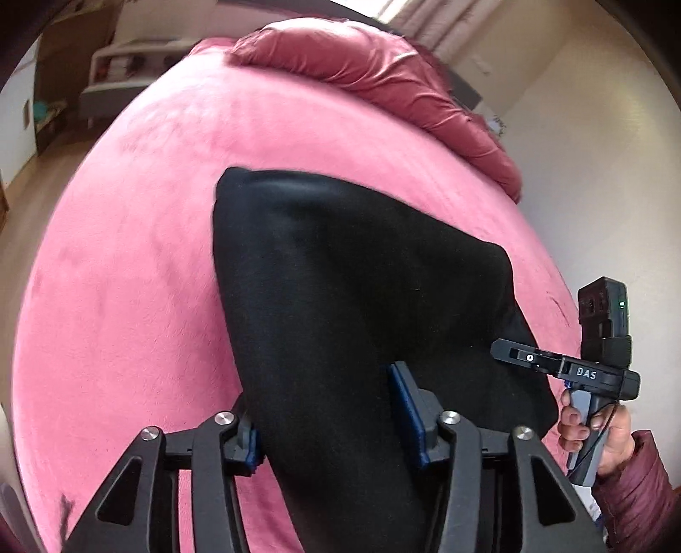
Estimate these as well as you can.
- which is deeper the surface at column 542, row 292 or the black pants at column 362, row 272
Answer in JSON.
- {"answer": "surface at column 542, row 292"}
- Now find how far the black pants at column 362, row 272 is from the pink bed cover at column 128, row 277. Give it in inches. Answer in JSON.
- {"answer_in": 6}
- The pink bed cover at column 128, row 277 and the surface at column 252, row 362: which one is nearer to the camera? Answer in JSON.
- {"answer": "surface at column 252, row 362"}
